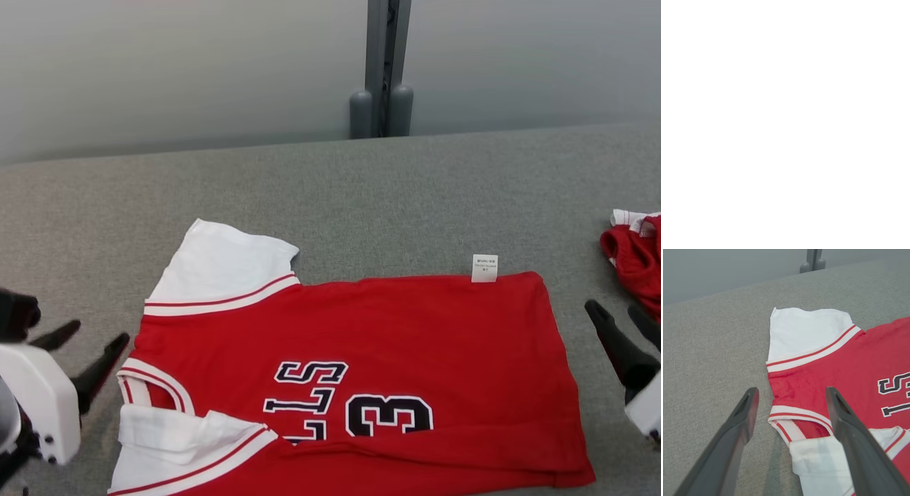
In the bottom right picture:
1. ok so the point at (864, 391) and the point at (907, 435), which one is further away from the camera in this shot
That would be the point at (864, 391).
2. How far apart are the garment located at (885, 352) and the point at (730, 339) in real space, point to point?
~24.7cm
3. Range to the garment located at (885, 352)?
24.7cm from the camera.
